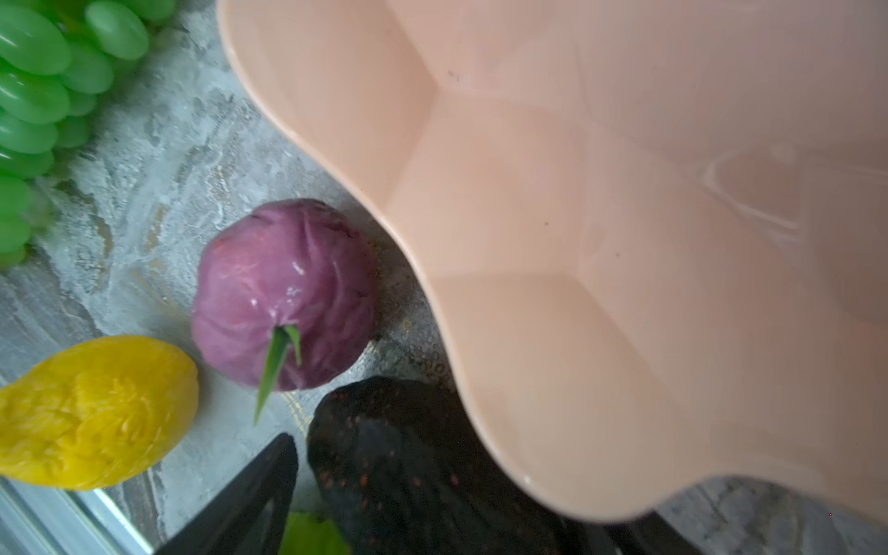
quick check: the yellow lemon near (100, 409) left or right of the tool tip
Left
